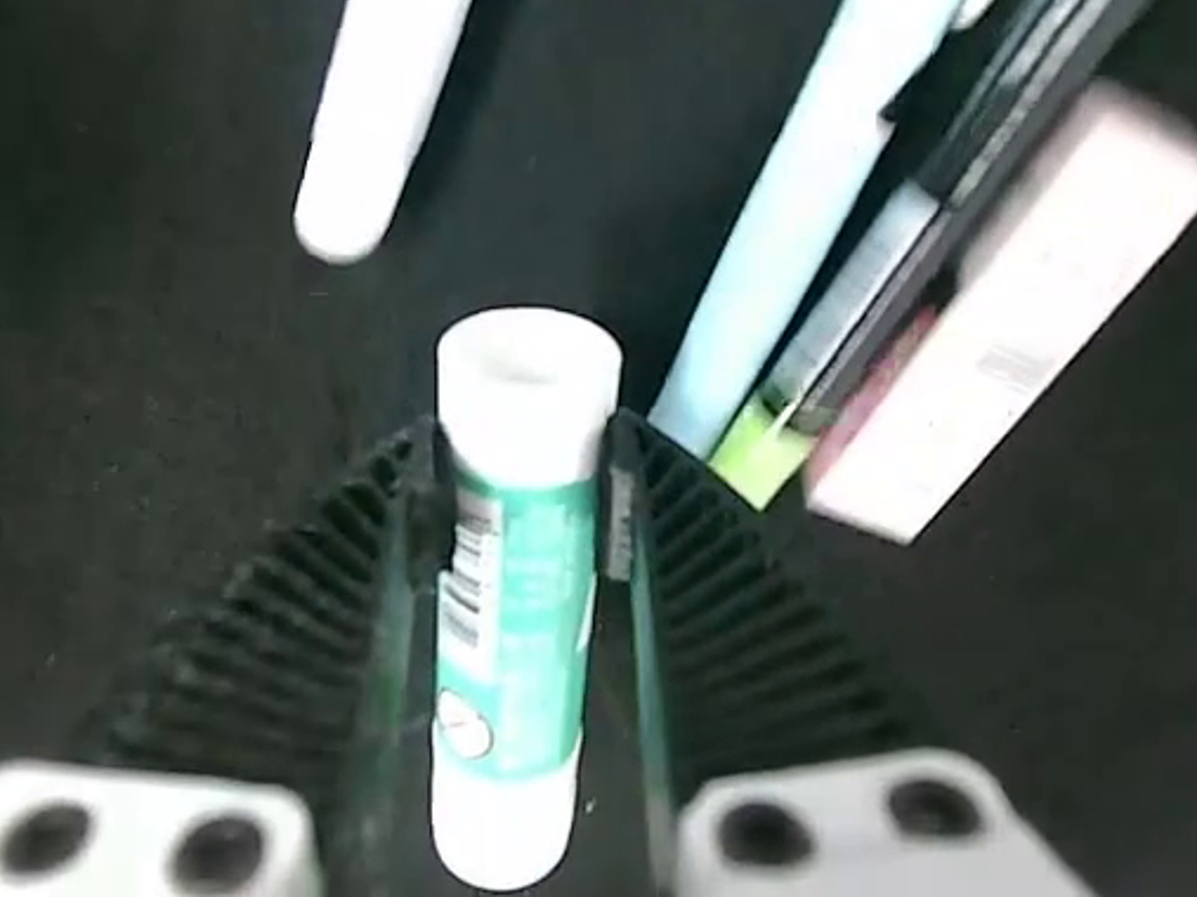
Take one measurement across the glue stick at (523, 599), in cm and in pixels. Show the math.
True size ~ 1.9 cm
Endpoints: (438, 598), (592, 600)
Size in pixels = sqrt((592 - 438)**2 + (600 - 598)**2) = 154 px
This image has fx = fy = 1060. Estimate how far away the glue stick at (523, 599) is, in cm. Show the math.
Distance = focal length * true size / size in pixels = 1060 * 1.9 / 154 = 13.1 cm
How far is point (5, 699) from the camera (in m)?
0.21
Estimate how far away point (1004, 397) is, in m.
0.14
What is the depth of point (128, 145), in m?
0.14
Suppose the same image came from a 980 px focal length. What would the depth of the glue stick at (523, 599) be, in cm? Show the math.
Distance = focal length * true size / size in pixels = 980 * 1.9 / 154 = 12.1 cm
